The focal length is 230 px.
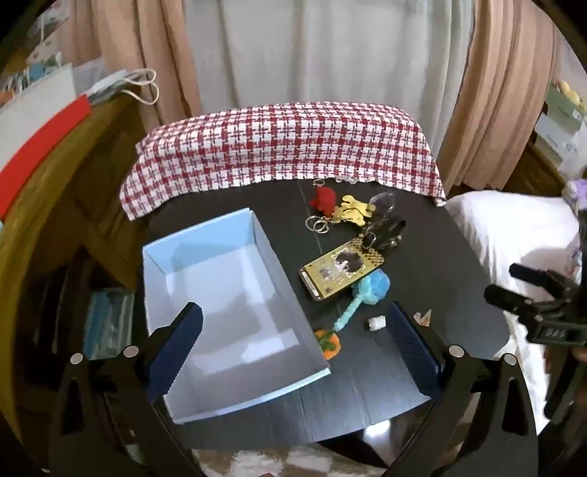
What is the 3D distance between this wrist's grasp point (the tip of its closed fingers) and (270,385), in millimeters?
151

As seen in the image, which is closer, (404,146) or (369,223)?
(369,223)

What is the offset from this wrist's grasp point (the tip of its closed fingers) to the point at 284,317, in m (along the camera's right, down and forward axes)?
(-0.010, 0.057, 0.131)

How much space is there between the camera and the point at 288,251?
0.321m

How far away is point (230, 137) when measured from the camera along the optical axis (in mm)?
337

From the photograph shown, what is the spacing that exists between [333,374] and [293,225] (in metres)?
0.224

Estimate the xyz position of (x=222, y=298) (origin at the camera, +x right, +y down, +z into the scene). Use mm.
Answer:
(-91, 73, 274)

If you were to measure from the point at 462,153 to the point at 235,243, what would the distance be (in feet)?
3.928

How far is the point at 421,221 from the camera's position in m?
0.362

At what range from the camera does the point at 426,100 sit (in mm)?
761

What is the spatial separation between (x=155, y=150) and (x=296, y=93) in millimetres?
646

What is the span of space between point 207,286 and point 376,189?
344 millimetres

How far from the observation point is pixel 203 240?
0.928ft

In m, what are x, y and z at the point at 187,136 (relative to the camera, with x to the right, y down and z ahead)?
(-0.177, -0.177, 0.321)

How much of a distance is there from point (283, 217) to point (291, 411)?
0.281 meters

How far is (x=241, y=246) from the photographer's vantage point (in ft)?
1.049

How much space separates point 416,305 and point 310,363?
16.4 cm

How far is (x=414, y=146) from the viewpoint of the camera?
1.278 ft

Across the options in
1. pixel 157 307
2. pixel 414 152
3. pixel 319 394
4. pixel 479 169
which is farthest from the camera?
pixel 479 169

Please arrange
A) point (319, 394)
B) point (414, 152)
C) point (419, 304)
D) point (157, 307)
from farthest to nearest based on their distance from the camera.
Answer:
point (414, 152) → point (419, 304) → point (157, 307) → point (319, 394)

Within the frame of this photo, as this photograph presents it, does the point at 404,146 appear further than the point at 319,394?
Yes

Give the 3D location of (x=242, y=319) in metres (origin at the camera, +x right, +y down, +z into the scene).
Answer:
(-0.061, 0.094, 0.260)

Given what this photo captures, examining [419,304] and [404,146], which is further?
[404,146]

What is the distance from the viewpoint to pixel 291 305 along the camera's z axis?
0.243 meters

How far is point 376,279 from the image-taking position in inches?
9.79

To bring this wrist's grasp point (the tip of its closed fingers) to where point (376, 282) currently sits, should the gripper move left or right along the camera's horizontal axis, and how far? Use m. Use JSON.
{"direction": "right", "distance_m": 0.098}

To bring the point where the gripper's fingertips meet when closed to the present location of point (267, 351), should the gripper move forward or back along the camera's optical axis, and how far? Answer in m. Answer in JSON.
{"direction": "forward", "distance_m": 0.107}
